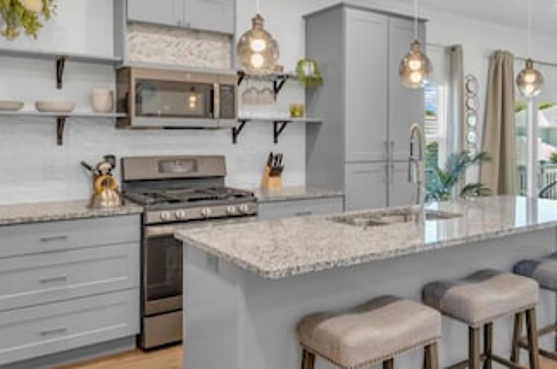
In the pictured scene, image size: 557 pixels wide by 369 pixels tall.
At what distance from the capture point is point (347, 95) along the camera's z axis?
14.8 ft

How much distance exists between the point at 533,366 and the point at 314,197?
211cm

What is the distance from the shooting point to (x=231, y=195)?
408 centimetres

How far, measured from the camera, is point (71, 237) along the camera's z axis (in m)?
3.55

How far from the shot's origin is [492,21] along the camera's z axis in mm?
6125

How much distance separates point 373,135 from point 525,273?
2006mm

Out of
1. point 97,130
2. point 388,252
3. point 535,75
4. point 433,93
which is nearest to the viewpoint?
point 388,252

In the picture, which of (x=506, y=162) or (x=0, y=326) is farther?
(x=506, y=162)

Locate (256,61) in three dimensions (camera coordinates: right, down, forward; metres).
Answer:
(-0.09, -0.55, 2.54)

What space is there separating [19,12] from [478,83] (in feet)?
14.9

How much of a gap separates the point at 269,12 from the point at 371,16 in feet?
2.83

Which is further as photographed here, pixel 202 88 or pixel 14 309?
pixel 202 88

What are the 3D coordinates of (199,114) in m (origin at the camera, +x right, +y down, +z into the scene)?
(-0.55, -0.51, 4.21)

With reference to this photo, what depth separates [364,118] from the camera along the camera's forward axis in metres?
4.61

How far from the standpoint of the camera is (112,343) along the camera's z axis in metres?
3.81

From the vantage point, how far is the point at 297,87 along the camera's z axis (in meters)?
4.93

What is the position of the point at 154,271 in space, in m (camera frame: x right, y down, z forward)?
(-0.74, 0.53, 3.77)

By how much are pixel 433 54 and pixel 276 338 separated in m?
4.34

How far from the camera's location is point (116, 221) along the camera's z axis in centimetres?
366

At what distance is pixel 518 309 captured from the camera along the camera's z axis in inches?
98.5

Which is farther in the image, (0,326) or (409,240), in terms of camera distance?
(0,326)

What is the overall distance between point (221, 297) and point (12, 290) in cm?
161

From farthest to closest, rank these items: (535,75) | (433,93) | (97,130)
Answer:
(433,93), (97,130), (535,75)
